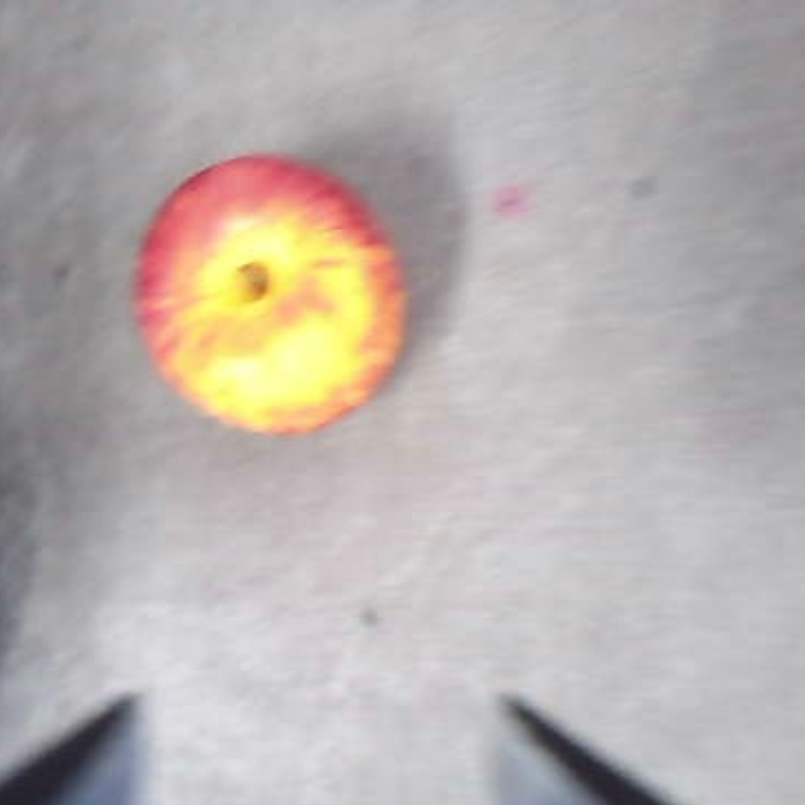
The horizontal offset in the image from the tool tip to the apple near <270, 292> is 1.4 cm to the left.
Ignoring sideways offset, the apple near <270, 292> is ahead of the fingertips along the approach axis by 14.9 cm.
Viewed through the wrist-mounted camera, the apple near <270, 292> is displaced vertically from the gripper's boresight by 3.6 cm up.
